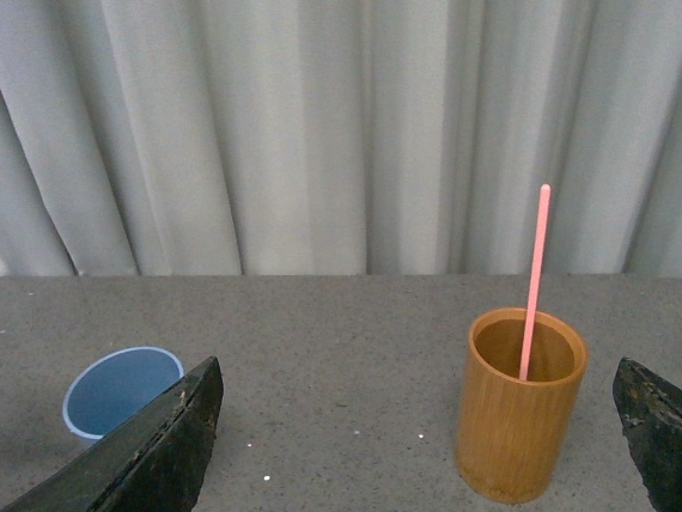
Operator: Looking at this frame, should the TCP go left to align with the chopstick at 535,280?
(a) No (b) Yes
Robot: (a)
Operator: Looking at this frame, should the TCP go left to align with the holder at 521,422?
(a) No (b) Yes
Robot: (a)
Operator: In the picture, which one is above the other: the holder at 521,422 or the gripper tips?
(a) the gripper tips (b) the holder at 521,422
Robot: (a)
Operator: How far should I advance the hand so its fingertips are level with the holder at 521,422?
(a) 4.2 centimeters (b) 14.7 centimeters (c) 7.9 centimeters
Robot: (b)
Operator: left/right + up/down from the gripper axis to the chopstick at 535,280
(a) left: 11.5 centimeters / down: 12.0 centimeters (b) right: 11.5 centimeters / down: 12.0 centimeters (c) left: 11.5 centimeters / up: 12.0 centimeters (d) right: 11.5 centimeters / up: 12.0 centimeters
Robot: (b)
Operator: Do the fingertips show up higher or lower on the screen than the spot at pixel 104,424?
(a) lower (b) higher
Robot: (b)
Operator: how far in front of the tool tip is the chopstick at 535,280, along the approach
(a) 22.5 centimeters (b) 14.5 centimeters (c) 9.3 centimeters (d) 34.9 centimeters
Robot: (a)
